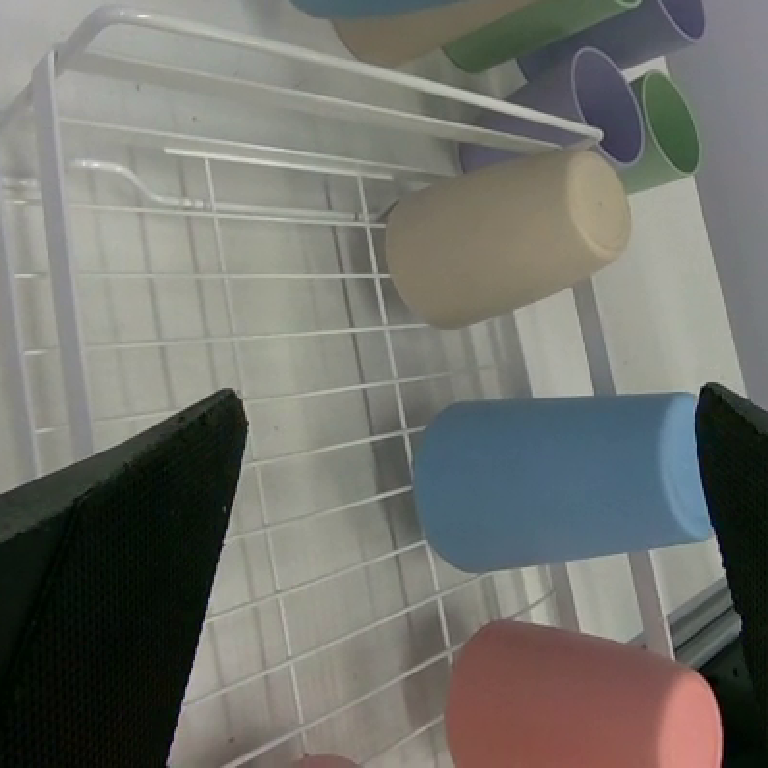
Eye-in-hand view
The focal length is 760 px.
Prompt: How far forward is the blue cup at (523, 479), measured from the fingertips along where the gripper points? Give it in inches. Answer in JSON.
Response: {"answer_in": 2.8}

Prompt: Based on this wrist cam shot, is the green cup at (510, 35) left of where the TCP is now? Answer in JSON.
Response: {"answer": false}

Prompt: what depth is the green cup at (510, 35) at
Give it in inches. Answer in JSON.
Response: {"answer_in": 19.7}

Prompt: is the blue cup at (523, 479) more right than the gripper fingers
Answer in JSON.
Response: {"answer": true}

